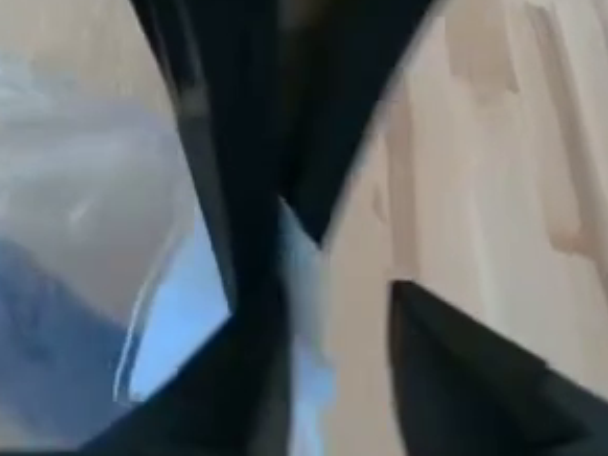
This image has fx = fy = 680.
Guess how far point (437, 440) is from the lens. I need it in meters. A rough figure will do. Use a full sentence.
Seen from the camera, point (437, 440) lies at a depth of 0.08 m.
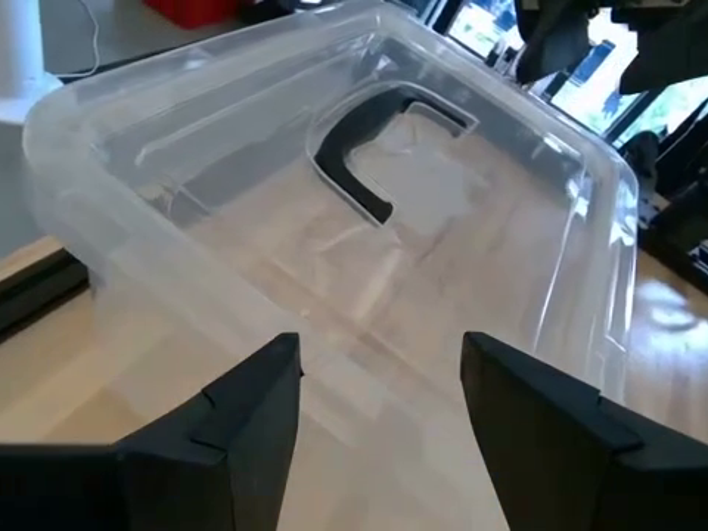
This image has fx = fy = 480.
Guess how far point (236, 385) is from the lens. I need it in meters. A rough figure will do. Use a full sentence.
Seen from the camera, point (236, 385) lies at a depth of 0.07 m.
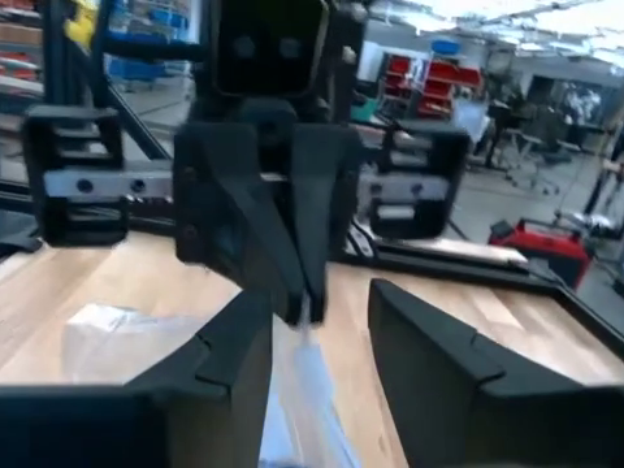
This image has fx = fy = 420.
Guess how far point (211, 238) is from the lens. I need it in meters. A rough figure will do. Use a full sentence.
Seen from the camera, point (211, 238) lies at a depth of 0.17 m.
